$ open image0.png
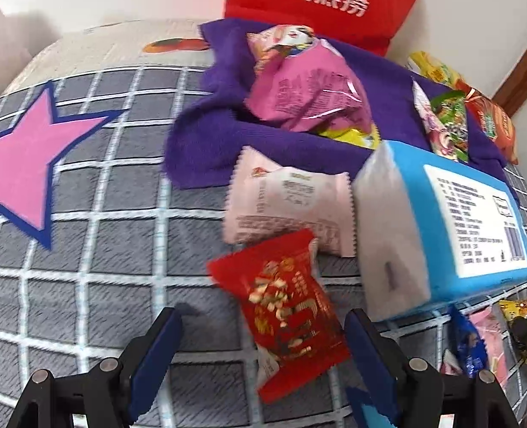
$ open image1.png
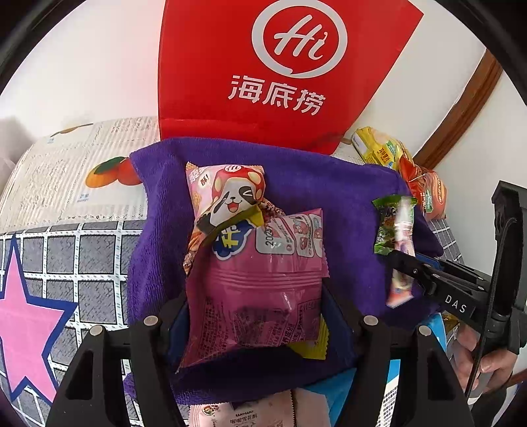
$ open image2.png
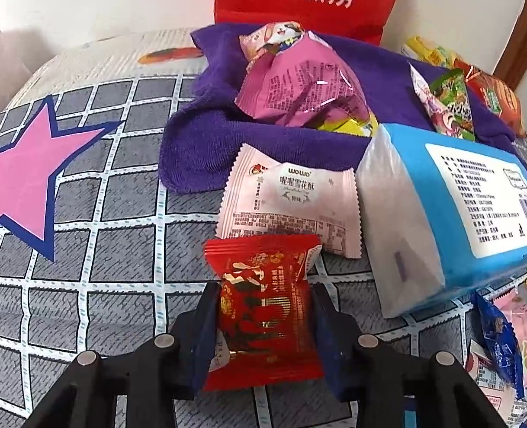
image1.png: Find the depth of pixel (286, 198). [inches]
8.3 in.
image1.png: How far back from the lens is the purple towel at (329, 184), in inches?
9.2 in.
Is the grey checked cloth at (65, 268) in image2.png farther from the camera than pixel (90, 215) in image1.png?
No.
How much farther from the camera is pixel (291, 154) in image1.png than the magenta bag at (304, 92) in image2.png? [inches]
2.3 in.
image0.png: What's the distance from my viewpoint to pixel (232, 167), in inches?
5.9 in.
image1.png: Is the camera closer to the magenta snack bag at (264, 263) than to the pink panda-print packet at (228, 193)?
Yes.
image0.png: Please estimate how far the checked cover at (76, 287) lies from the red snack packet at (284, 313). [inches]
4.2 in.
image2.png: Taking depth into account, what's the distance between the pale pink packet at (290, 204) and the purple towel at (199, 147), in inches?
2.3 in.
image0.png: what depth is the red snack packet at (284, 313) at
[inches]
4.2 in.
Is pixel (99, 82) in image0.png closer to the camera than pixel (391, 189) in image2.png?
No.
